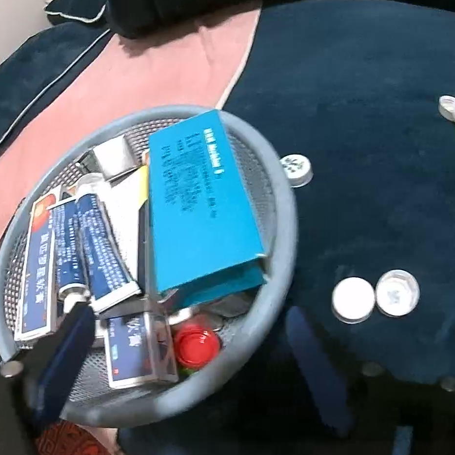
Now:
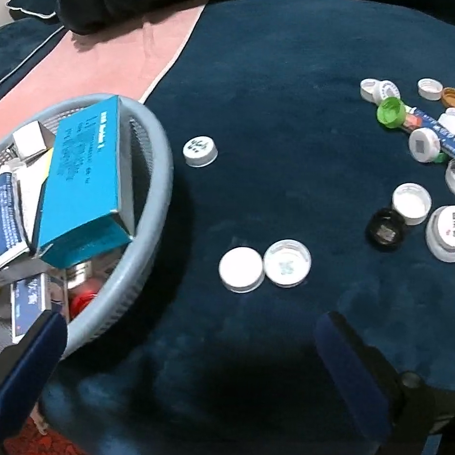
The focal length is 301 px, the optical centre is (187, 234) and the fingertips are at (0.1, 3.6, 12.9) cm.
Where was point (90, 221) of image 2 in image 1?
[233, 265]
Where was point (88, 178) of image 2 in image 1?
[213, 211]
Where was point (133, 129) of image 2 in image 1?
[238, 149]
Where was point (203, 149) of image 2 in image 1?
[299, 169]
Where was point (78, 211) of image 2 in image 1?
[211, 252]
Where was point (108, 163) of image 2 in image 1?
[237, 194]
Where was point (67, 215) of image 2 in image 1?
[195, 255]
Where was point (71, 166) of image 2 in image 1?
[184, 193]
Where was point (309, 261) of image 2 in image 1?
[416, 291]
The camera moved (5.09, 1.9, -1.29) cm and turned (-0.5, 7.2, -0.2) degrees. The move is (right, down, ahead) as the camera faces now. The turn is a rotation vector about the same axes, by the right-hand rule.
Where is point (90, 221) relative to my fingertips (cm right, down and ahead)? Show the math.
Match in image 1: (233, 265)
Lens distortion: small
Corrected for the turn = (233, 265) rotated by (0.5, -7.2, 0.2) degrees = (195, 262)
Shift in x = 195 − 90 = 105 px
Pixels from centre = 195 − 187 = 8 px
Depth = (focal length × move right − pixels from centre × move ahead) ÷ shift = (301 × 5.09 − 8 × (-1.29)) ÷ 105 = (1532.09 − (-10.32)) ÷ 105 = 1542.41 ÷ 105 = 14.7 cm
Right of the camera ≈ -4.9 cm
Down from the camera ≈ -0.7 cm
Offset = (right, down, depth) − fingertips = (-4.9, -0.7, 14.7) − (0.1, 3.6, 12.9) = (-5.0, -4.3, 1.8) cm
Between the fingers? no
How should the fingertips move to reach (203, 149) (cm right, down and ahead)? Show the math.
Match in image 1: (299, 169)
Lens distortion: too large to triangulate
Depth ≈ 26.4 cm
Right of the camera ≈ 1.4 cm
Down from the camera ≈ -7.7 cm
Offset = (right, down, depth) − fingertips = (1.4, -7.7, 26.4) − (0.1, 3.6, 12.9) = (1.3, -11.3, 13.5) cm
Between the fingers? no
